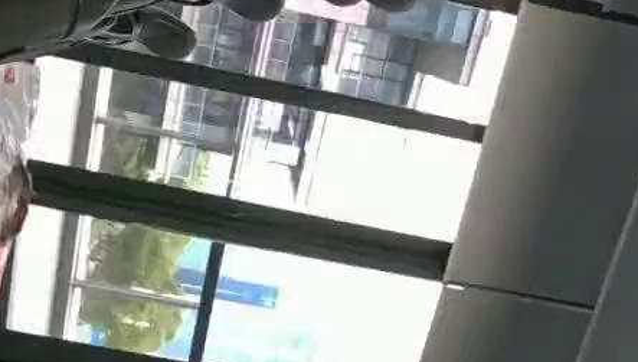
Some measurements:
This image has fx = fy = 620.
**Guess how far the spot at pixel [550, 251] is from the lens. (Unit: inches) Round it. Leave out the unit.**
86

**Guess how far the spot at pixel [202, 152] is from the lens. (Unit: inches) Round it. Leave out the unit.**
88

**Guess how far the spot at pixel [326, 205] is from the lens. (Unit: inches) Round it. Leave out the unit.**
90

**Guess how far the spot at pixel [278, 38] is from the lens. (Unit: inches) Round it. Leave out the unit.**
83

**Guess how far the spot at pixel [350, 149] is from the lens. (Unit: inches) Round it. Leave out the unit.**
88

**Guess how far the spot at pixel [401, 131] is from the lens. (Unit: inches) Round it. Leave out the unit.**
87

